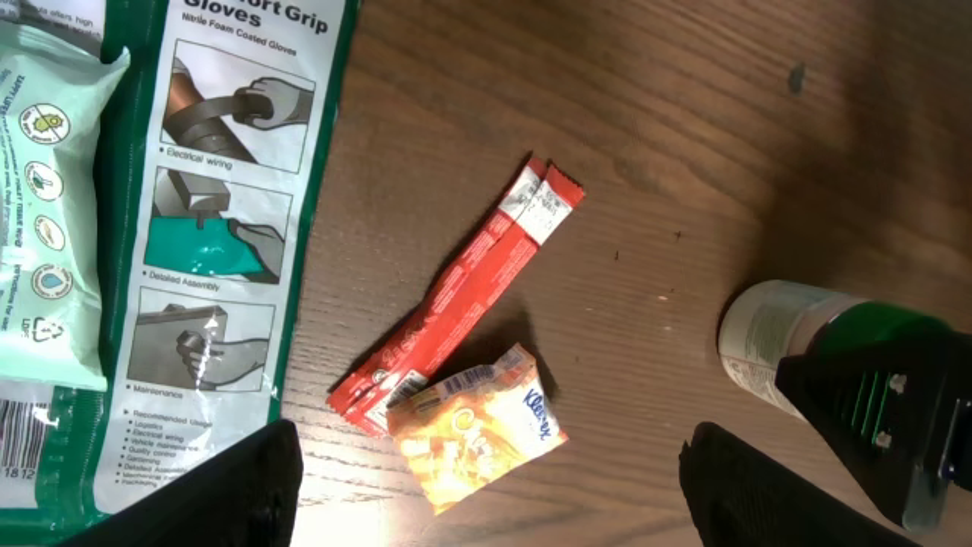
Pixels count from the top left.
**Question:** Tearing strips off a print of this image starting at its top, which of the pale green pack located at 58,84 or the barcode located at 22,427 is torn away first?
**Answer:** The pale green pack

**Question:** Would the test x > width / 2 evaluate to true for the pale green pack located at 58,84?
**Answer:** No

